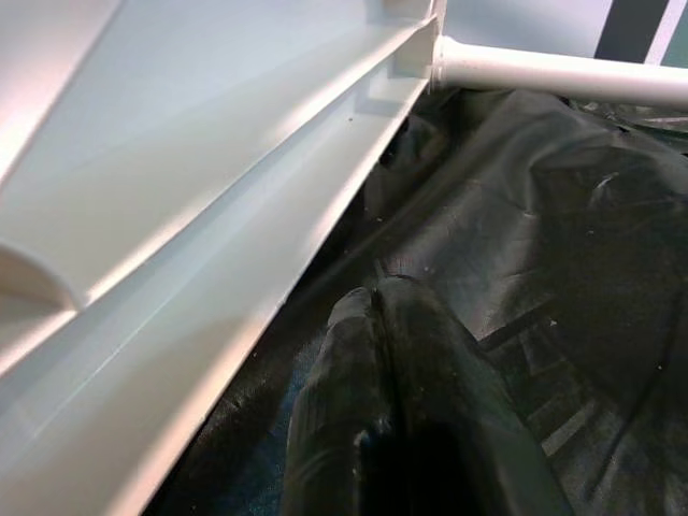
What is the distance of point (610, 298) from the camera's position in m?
0.223

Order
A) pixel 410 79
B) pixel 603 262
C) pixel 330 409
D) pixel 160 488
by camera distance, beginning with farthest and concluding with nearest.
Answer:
pixel 410 79, pixel 603 262, pixel 160 488, pixel 330 409

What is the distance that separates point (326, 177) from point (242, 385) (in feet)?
0.563

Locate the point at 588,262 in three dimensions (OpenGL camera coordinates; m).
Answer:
(0.137, -0.006, -0.244)

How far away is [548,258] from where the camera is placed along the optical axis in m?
0.250

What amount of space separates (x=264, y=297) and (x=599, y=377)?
16.0 centimetres

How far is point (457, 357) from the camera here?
63 millimetres

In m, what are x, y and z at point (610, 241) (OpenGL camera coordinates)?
(0.156, 0.007, -0.254)

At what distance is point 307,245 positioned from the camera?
25.6cm

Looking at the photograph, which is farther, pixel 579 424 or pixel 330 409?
pixel 579 424

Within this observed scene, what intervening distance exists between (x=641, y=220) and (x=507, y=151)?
0.366 ft

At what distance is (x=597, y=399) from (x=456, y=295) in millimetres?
80

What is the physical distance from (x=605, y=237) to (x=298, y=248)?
183 mm

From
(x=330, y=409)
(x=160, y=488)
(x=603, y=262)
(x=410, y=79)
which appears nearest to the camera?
(x=330, y=409)

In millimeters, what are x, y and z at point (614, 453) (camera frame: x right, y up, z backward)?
(104, -78, -167)

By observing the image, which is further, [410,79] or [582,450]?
[410,79]

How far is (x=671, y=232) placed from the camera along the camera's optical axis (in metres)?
0.254

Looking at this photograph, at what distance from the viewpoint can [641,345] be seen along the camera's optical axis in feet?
0.654

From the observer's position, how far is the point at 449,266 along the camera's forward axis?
0.821ft

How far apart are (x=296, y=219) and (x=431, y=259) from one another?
88 millimetres

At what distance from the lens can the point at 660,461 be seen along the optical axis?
163 millimetres

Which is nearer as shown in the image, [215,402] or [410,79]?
[215,402]

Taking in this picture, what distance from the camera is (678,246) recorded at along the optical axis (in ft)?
0.798
